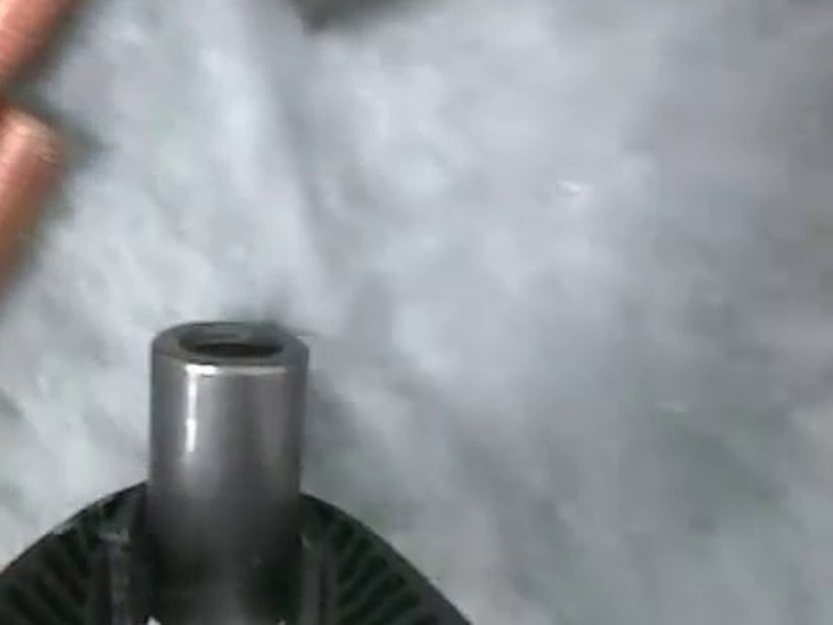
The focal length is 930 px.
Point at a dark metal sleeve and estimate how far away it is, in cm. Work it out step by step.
Location: (229, 463)
Endpoints: (149, 478), (300, 482)
Size in the image = sqrt((300 - 149)^2 + (482 - 478)^2) = 151 px
True size: about 1.8 cm
Depth = focal length * true size / size in the image = 930 * 1.8 / 151 = 11.1 cm
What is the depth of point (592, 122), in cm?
11.6
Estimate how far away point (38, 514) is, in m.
0.13
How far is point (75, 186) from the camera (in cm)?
11.6
